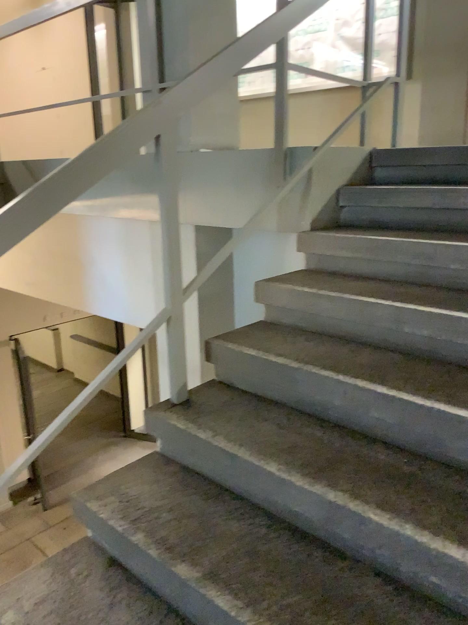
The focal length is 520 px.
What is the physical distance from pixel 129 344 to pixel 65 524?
1.98ft

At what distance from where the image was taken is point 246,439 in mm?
1479

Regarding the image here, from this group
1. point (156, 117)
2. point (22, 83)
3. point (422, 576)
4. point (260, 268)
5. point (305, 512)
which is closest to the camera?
point (422, 576)

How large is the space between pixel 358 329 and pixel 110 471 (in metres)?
0.94

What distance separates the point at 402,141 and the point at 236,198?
34.4 inches

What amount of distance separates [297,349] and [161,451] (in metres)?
0.56

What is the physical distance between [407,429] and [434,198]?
1144mm

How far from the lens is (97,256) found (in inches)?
155

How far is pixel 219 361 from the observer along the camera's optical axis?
1.82 m

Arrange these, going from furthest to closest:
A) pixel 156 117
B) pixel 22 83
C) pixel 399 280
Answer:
1. pixel 22 83
2. pixel 399 280
3. pixel 156 117

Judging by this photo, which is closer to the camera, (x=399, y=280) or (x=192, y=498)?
(x=192, y=498)

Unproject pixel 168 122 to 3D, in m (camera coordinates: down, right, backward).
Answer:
(-0.53, -0.19, -1.50)

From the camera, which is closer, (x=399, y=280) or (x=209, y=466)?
(x=209, y=466)

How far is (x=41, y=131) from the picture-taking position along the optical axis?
11.1 feet

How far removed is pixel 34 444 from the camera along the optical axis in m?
1.38

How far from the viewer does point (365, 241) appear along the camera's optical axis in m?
1.95

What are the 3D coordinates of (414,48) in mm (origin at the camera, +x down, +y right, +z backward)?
(-1207, 854, -2438)

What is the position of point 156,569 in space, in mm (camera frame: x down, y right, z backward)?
(657, -192, -1295)

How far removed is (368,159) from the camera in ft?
7.87

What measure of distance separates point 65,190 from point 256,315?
1.83 metres

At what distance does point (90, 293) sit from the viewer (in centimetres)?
403

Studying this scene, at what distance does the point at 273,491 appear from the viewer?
1337mm

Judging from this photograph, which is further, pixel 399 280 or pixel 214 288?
pixel 214 288
